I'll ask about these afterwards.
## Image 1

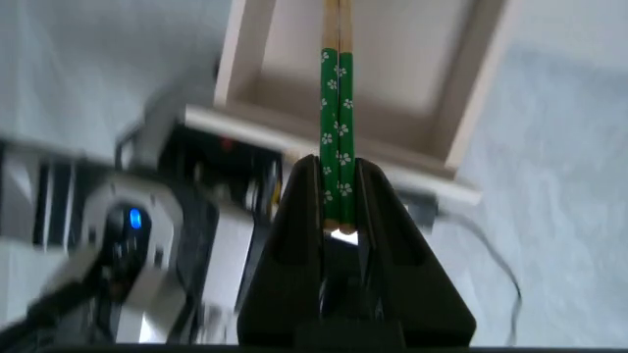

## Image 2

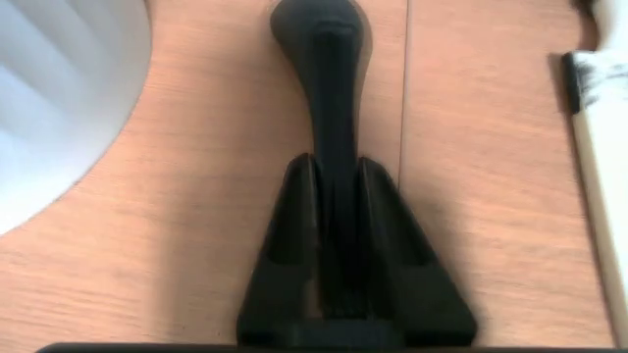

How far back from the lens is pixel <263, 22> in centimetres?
14.9 cm
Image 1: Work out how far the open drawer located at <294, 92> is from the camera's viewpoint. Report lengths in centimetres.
58.4 cm
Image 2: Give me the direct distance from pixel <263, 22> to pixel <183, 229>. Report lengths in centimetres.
10.1 cm
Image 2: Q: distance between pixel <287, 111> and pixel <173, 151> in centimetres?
4.9 cm
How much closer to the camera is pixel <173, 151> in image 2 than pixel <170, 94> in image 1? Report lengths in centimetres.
78.7 cm
